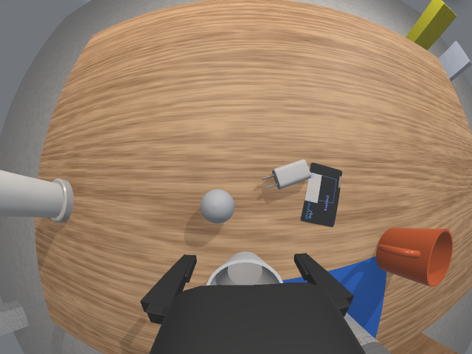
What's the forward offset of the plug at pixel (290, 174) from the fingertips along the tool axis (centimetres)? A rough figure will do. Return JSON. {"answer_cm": 12}
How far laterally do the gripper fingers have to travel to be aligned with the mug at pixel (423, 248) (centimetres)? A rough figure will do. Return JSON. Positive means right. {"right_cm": 22}
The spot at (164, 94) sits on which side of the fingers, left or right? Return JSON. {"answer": "left"}
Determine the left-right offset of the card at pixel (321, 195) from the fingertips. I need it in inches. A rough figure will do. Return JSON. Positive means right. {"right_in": 5}
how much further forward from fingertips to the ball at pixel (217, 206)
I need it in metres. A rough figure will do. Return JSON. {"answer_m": 0.09}
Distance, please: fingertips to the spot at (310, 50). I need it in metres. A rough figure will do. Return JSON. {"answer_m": 0.39}
